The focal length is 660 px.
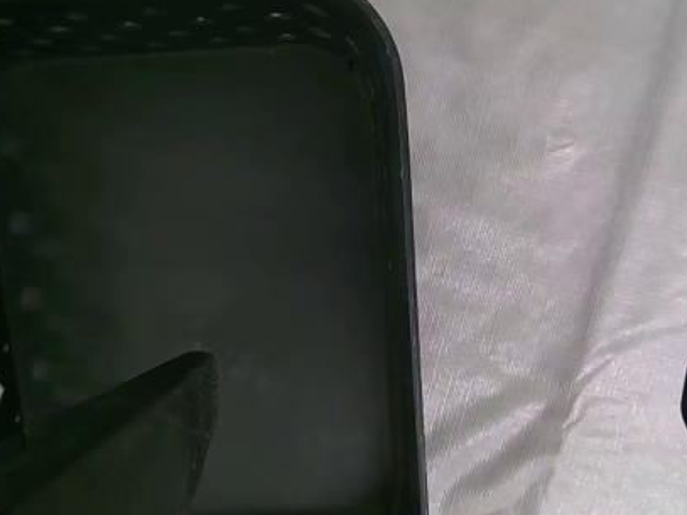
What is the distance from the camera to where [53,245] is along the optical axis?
0.216 meters

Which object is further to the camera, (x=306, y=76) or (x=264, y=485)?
(x=264, y=485)

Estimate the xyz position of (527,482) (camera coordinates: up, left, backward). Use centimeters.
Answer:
(-7.7, -6.4, -22.0)

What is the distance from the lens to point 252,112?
8.08 inches

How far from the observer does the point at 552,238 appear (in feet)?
0.677

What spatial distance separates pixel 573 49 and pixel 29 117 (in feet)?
0.555

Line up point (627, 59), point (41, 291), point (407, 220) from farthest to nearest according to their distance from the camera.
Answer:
point (41, 291)
point (627, 59)
point (407, 220)

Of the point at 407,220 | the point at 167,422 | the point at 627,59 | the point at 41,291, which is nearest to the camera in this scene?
the point at 167,422

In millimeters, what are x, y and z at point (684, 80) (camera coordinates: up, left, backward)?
(55, -107, -196)

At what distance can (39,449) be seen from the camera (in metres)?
0.072

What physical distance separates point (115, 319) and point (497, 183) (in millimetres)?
131

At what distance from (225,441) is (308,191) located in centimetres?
8.9

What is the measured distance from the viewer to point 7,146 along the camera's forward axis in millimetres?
211

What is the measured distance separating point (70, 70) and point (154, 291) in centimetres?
7.2

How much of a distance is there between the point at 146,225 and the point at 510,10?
13.2 centimetres

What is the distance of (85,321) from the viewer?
21.9 centimetres

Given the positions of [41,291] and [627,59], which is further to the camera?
[41,291]

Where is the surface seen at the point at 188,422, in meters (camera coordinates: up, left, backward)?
(-0.024, 0.022, -0.095)

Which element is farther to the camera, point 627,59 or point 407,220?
point 627,59

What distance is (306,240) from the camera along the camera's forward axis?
211 millimetres

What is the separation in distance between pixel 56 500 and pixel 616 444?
197mm

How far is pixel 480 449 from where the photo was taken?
0.219 metres

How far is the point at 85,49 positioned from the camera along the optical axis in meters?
0.196
